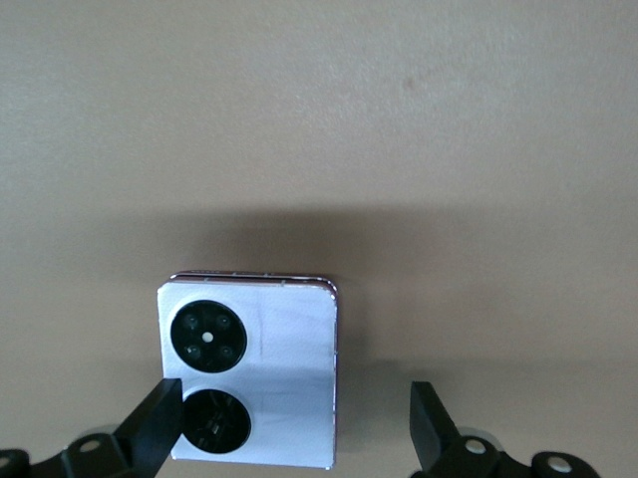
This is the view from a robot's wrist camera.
### What is the true 3D distance from the point at x=87, y=343 to the lilac phone seen at x=249, y=373?
0.086 m.

### Estimate depth: the lilac phone seen at x=249, y=373.
0.151 m.

### The point at x=5, y=311 is how far from the camera?
0.178 m.

### Estimate the distance that separates the point at x=278, y=338 and the point at x=316, y=259.
0.036 m.

### Work out which of the point at x=278, y=338 and the point at x=87, y=343 is closer to the camera.
The point at x=278, y=338.

### Which one is deeper in the image, the point at x=343, y=381 or the point at x=468, y=460?
The point at x=343, y=381.

